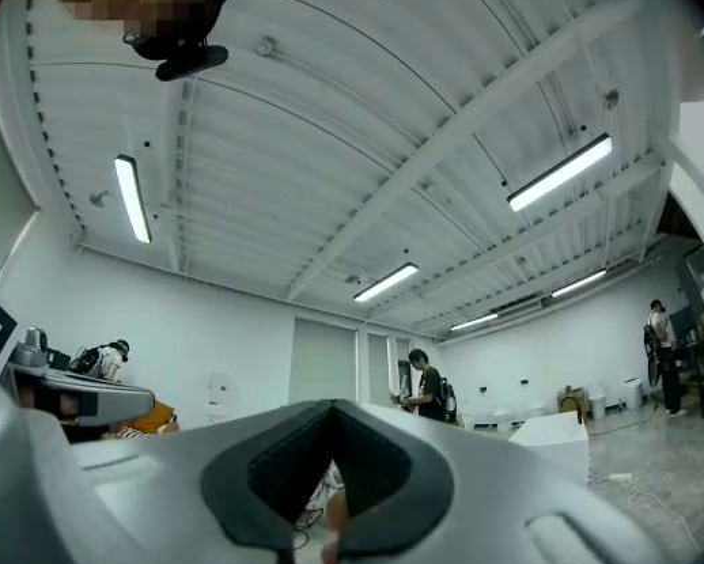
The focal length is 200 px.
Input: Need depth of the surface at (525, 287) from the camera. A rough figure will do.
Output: approximately 3.4 meters
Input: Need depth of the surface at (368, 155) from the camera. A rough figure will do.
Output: approximately 1.6 meters
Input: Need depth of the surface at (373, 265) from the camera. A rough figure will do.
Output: approximately 3.0 meters
